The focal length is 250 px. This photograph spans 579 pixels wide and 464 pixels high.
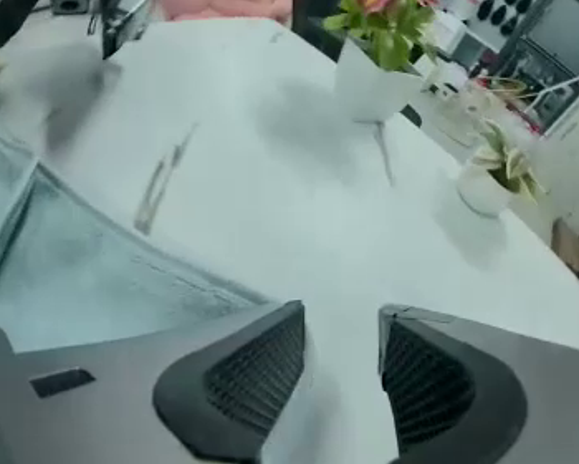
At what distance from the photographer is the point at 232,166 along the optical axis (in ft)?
0.570

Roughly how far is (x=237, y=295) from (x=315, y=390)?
2.39 inches

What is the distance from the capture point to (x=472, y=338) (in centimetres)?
6.6

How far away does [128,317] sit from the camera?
117mm

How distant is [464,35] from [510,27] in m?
0.535

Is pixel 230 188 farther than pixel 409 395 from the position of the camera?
Yes

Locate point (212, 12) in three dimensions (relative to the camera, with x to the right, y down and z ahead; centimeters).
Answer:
(-47.1, -112.3, 103.1)

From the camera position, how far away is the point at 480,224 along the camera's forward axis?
0.197 meters

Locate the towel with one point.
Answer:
(60, 251)

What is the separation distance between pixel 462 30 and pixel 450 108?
0.827m

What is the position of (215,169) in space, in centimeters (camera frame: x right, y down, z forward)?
(-5.1, -4.1, 16.9)

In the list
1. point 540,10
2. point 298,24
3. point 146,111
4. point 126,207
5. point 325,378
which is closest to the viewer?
point 325,378

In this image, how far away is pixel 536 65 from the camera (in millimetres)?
1373

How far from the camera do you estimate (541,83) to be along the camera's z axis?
1.415m

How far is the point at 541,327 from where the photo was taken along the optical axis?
0.494 ft

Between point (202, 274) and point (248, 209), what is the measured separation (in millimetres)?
48

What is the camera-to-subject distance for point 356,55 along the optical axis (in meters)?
0.186
